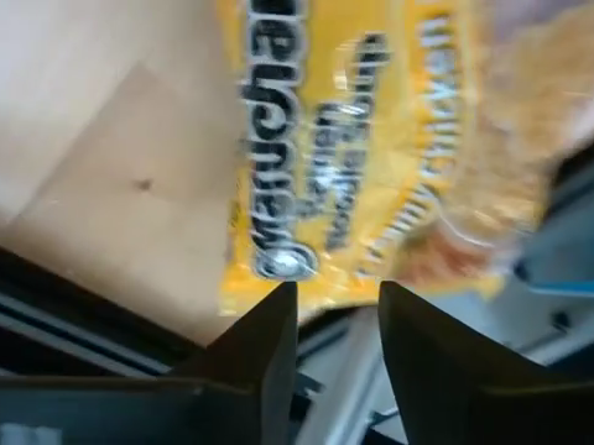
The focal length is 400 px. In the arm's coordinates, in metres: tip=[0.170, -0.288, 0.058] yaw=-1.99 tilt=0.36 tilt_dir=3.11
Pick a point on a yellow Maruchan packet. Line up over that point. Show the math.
Yellow Maruchan packet: at (354, 67)
Where the gripper would land: (319, 233)
Gap right in the image ≈ 0.007 m
Gap up in the image ≈ 0.053 m
Image right, in the arm's axes = (cos(yaw), sin(yaw)) = (cos(-1.99), sin(-1.99)) = (-0.407, -0.913)
Image up, in the arm's axes = (-sin(yaw), cos(yaw)) = (0.913, -0.407)
Move = gap right × image right + gap up × image up = 0.007 × (-0.407, -0.913) + 0.053 × (0.913, -0.407) = (0.046, -0.028) m
Goal = tip + move = (0.170, -0.288) + (0.046, -0.028) = (0.216, -0.316) m
Distance to move = √(0.046² + (-0.028)²) = 0.054 m
Already lined up (within 0.02 m)? 0.054 ≥ 0.02, so no
